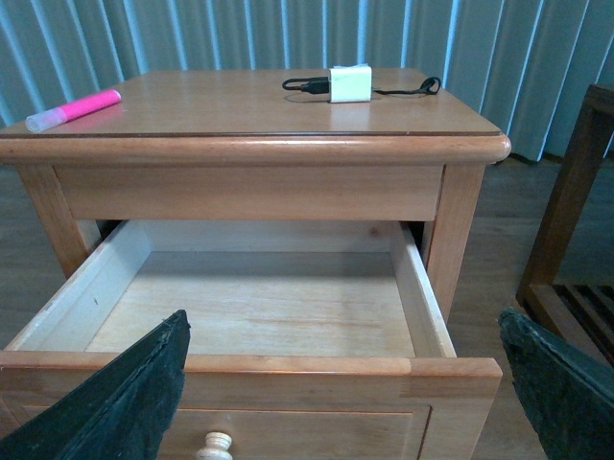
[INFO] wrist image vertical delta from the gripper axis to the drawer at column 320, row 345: 221 millimetres down
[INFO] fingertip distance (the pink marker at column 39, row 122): 393 millimetres
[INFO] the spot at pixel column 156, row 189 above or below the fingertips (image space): above
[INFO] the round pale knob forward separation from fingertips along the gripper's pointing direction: 78 millimetres
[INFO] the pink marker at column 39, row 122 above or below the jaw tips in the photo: above
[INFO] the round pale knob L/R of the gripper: left
